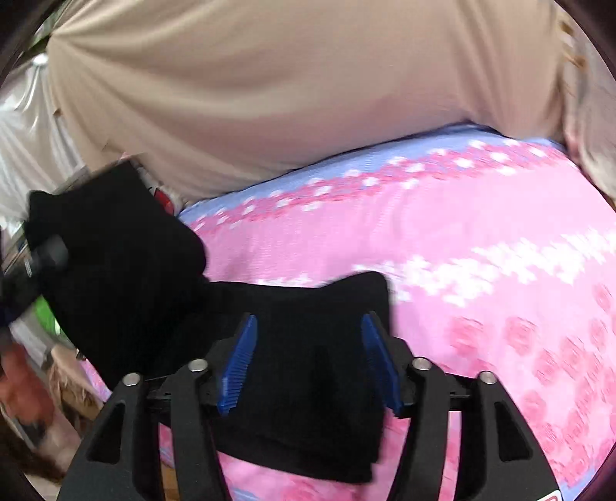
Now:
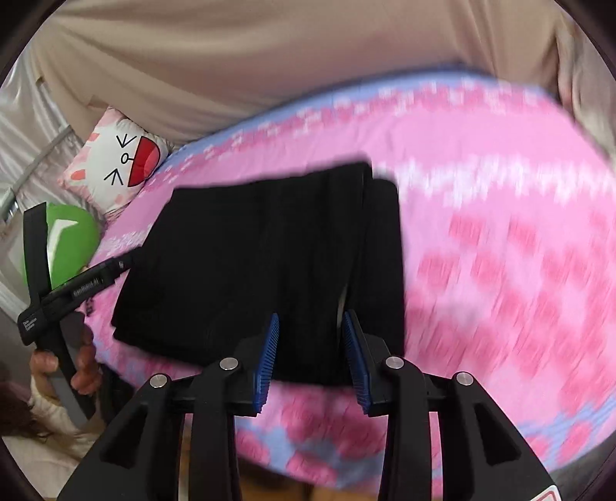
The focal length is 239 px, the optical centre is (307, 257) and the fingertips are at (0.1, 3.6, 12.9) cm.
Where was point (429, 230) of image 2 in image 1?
[429, 331]
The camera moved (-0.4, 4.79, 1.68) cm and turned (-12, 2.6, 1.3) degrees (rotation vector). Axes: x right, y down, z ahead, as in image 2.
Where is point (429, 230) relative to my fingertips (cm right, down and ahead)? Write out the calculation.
Same point in image 1: (429, 331)
Lens distortion: too large to triangulate
Estimated depth ≈ 19.2 cm
Right of the camera ≈ 10.9 cm
Down from the camera ≈ -2.4 cm
From the fingertips = (right, down, depth) - fingertips = (10.9, -2.4, 19.2) - (0.1, 3.6, 12.9) = (10.8, -6.0, 6.3) cm
Between the fingers? no
